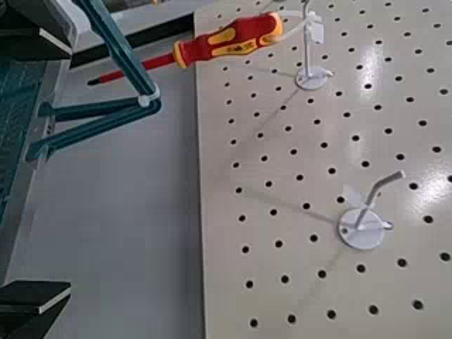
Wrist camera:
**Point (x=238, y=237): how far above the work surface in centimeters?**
Its height is 2.7 centimeters.

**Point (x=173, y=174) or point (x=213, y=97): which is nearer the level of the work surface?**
It's point (x=173, y=174).

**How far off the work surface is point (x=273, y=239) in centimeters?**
Its height is 2.7 centimeters.

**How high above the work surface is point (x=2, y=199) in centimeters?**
Its height is 12.6 centimeters.

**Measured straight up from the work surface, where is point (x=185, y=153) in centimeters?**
Its height is 0.0 centimeters.

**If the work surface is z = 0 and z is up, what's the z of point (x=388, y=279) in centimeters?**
Its height is 2.7 centimeters.

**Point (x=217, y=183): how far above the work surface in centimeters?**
It's 2.7 centimeters up.

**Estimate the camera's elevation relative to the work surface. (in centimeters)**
It's 28.3 centimeters up.

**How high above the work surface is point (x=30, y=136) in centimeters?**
It's 12.6 centimeters up.

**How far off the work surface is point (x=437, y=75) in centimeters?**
Its height is 2.7 centimeters.

